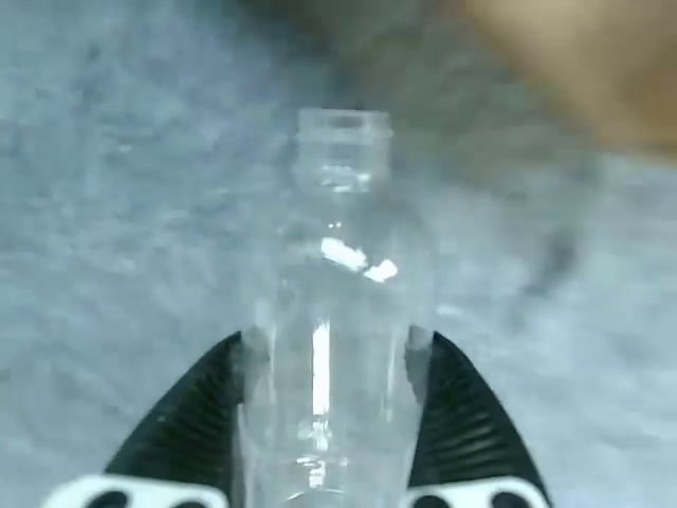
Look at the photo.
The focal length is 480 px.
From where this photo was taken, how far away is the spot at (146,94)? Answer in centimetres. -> Somewhere near 12.8 cm.
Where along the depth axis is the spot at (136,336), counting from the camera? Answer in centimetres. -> Approximately 15.4 cm.
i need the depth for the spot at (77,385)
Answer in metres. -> Close to 0.160 m.
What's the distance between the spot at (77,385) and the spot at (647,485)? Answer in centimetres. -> ~20.2 cm
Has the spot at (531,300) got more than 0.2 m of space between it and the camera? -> no
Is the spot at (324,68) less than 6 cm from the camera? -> no
